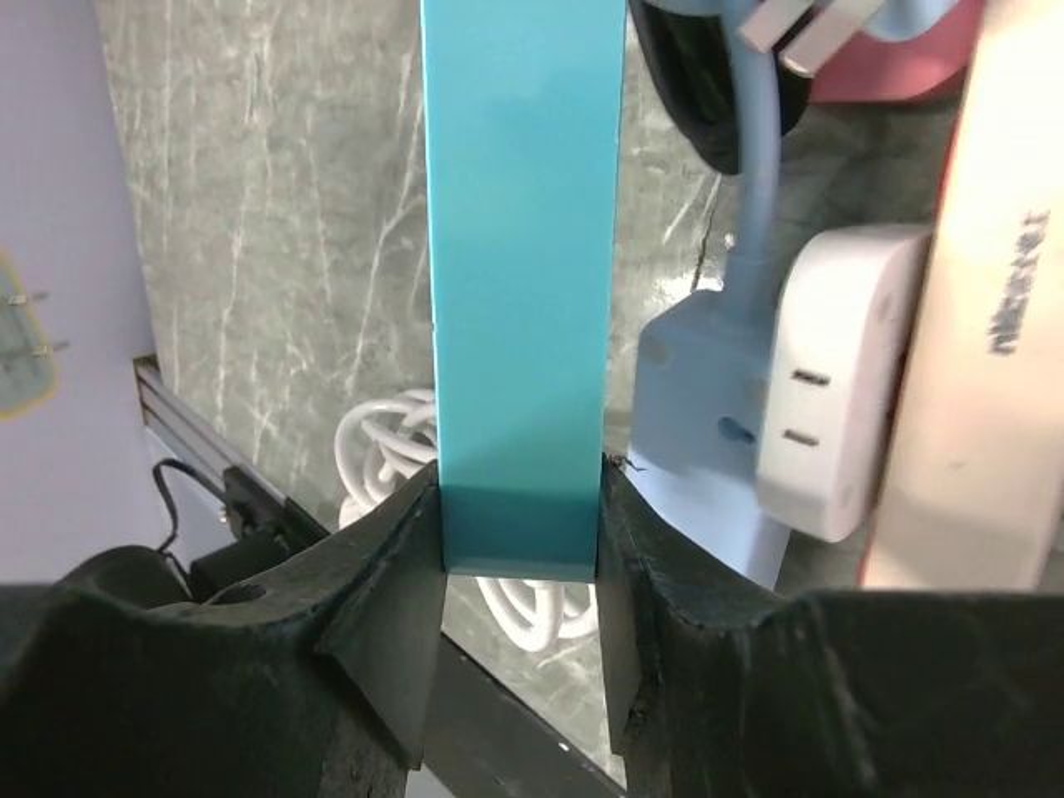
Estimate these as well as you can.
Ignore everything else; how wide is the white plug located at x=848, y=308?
~2.7 cm.
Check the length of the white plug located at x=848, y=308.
~6.3 cm.
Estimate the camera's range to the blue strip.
~10.0 cm.
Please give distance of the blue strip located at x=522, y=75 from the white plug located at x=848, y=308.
~7.4 cm.
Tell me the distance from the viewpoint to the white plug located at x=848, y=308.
~12.4 cm.
